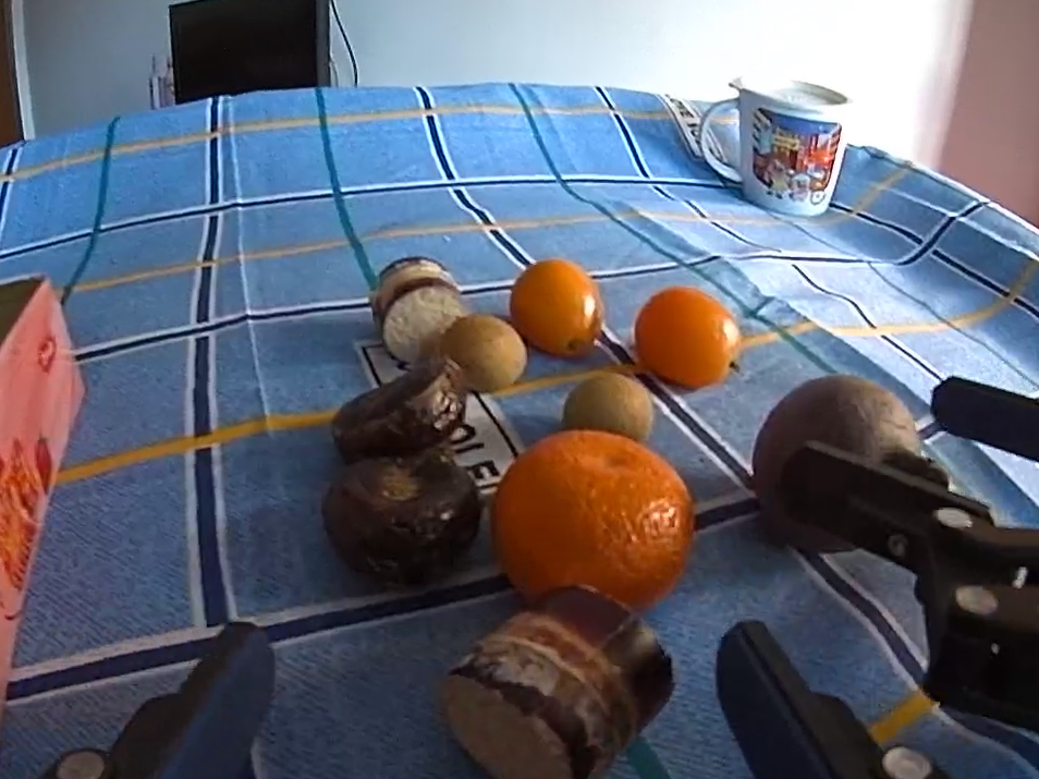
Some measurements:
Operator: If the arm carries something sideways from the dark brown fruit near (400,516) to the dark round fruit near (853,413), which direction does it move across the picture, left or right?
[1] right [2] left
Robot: 1
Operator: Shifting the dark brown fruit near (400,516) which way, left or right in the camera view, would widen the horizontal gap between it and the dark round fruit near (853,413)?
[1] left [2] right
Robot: 1
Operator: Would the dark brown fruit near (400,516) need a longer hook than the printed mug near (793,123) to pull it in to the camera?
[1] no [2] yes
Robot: 1
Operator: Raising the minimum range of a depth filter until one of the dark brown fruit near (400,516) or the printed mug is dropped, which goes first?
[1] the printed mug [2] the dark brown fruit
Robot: 2
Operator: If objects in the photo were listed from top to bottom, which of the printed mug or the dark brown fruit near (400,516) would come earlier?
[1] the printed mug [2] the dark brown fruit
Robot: 1
